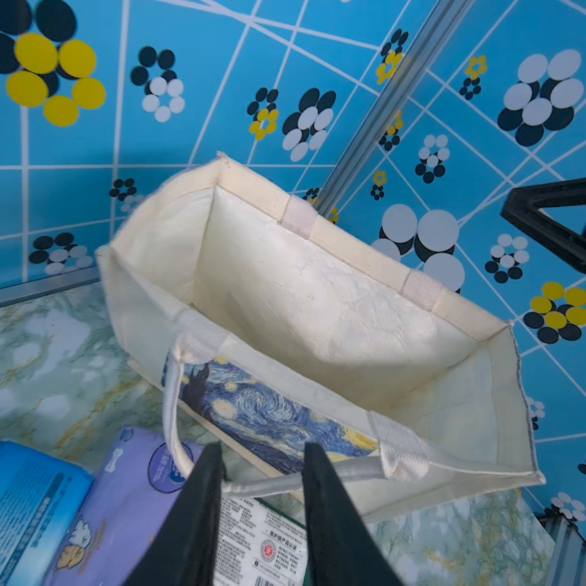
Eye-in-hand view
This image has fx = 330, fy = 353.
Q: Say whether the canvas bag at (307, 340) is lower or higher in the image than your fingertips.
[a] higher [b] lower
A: a
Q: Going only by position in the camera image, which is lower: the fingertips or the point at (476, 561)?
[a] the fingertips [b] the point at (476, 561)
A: b
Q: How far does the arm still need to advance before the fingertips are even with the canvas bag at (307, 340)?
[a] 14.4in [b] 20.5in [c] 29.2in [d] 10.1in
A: d
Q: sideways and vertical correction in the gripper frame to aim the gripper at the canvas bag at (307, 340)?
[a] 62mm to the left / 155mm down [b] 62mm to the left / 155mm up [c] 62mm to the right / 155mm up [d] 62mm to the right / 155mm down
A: d
